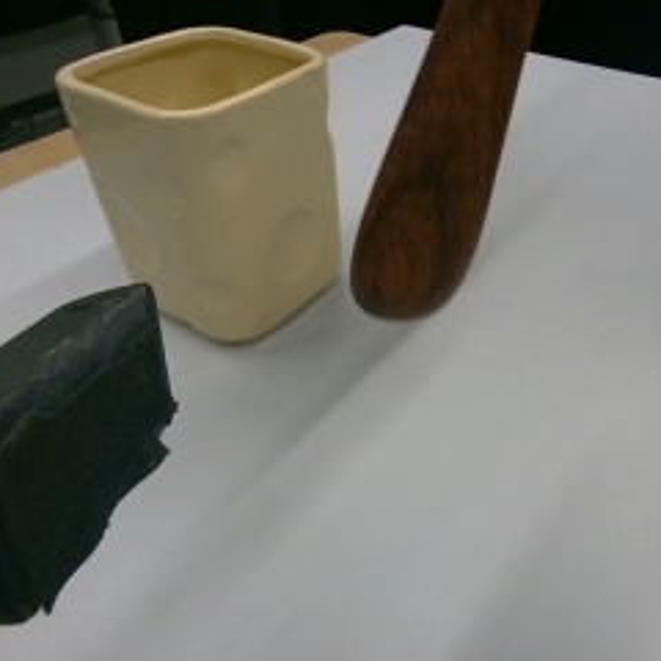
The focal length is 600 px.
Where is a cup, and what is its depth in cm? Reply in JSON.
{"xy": [194, 144], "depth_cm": 20.3}
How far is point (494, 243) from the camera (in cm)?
33.7
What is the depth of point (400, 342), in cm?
27.6
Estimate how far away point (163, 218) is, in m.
0.228
